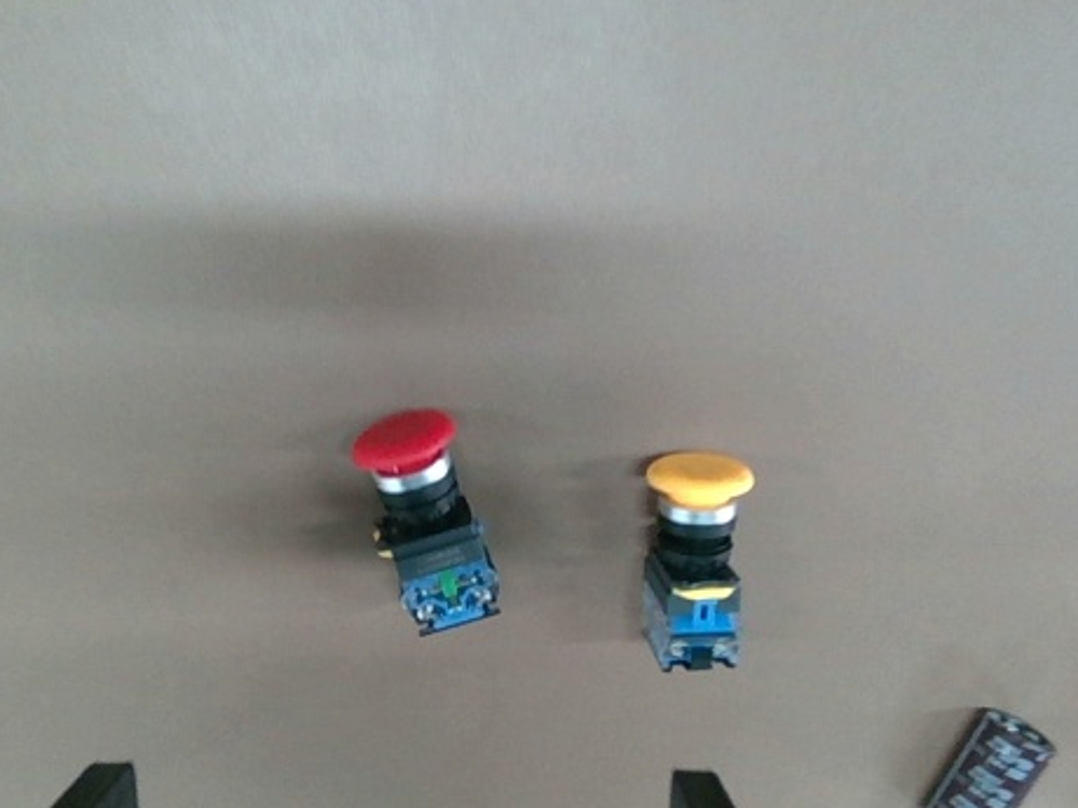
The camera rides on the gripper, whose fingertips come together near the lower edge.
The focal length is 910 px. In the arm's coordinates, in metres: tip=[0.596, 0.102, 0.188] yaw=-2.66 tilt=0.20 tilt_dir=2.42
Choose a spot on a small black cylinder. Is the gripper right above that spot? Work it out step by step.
Small black cylinder: pixel (987, 778)
Where the gripper would land: (401, 493)
Offset right in the picture ≈ 0.252 m
Offset up in the picture ≈ -0.148 m
Picture right, in the arm's axes = (cos(yaw), sin(yaw)) = (cos(-2.66), sin(-2.66)) = (-0.886, -0.463)
Picture up, in the arm's axes = (-sin(yaw), cos(yaw)) = (0.463, -0.886)
Move = offset right · picture right + offset up · picture up = 0.252 · (-0.886, -0.463) + (-0.148) · (0.463, -0.886) = (-0.292, 0.014) m
Goal = tip + move = (0.596, 0.102) + (-0.292, 0.014) = (0.304, 0.116) m
Length of the move = √((-0.292)² + 0.014²) = 0.292 m
Lined up (within 0.02 m)? 0.292 ≥ 0.02, so no
